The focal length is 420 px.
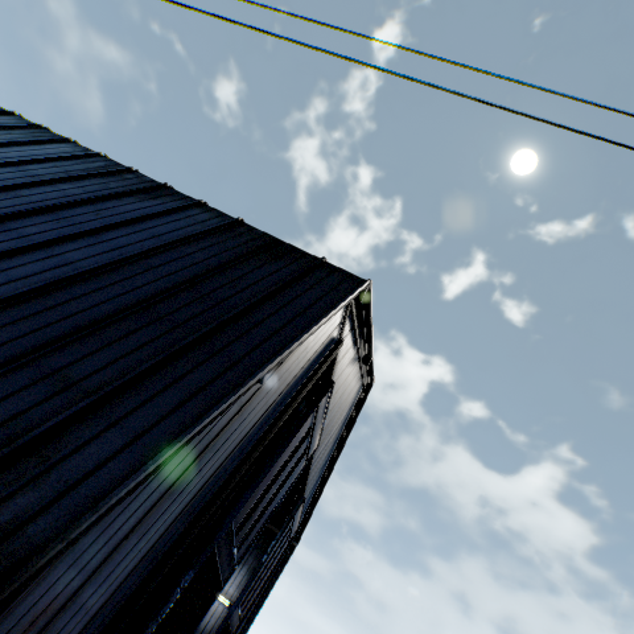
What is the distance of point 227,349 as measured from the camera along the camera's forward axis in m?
7.88

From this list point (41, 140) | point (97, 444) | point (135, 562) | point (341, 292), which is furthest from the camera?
point (41, 140)

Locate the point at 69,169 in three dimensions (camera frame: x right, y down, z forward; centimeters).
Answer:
(-739, -435, 1287)

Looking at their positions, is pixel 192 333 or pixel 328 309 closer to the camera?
pixel 192 333

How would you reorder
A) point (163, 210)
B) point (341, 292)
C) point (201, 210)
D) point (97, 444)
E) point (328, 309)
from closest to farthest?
point (97, 444)
point (328, 309)
point (341, 292)
point (163, 210)
point (201, 210)

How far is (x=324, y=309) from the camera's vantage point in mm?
9817

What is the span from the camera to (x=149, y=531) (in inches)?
284

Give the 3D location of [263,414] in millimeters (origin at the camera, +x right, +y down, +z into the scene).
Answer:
(-1273, 2279, 9800)

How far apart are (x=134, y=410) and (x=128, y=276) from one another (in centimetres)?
379

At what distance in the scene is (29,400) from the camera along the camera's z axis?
5.99m

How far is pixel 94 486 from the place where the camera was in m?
5.18

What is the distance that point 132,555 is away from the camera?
23.1 feet

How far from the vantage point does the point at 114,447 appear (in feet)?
18.7

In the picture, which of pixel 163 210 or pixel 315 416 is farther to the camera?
pixel 315 416

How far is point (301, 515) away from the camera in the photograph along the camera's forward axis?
25.4 meters

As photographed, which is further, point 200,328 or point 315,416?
point 315,416

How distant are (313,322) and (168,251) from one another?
4.04 metres

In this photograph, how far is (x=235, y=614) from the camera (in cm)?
1909

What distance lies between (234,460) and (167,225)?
6372 millimetres

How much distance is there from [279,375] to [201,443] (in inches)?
101

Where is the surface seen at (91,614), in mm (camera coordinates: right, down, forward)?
(-3654, 4817, 6702)

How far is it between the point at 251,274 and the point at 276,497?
878 cm

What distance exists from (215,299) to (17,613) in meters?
5.88
